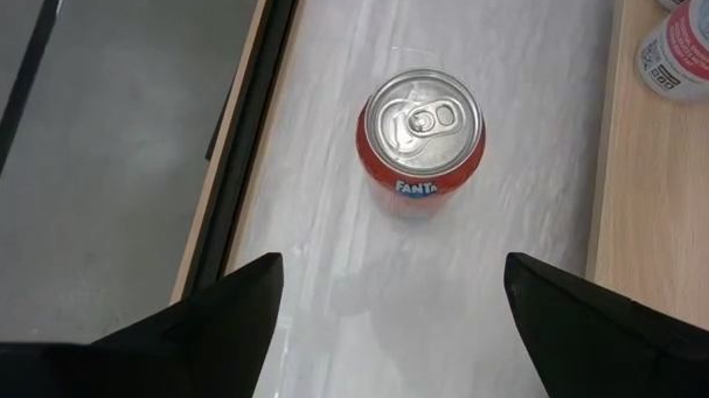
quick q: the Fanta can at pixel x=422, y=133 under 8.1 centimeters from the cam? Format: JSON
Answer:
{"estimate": false}
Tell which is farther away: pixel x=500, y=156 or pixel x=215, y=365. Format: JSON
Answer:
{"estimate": "pixel x=500, y=156"}
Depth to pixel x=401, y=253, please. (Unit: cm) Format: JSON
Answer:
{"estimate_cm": 28.5}
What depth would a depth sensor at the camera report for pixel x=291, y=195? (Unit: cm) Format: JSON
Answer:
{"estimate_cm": 30.3}
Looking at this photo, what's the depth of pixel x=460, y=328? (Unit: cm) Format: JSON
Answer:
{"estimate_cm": 27.1}
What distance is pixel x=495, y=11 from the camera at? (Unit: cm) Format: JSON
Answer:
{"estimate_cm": 31.6}
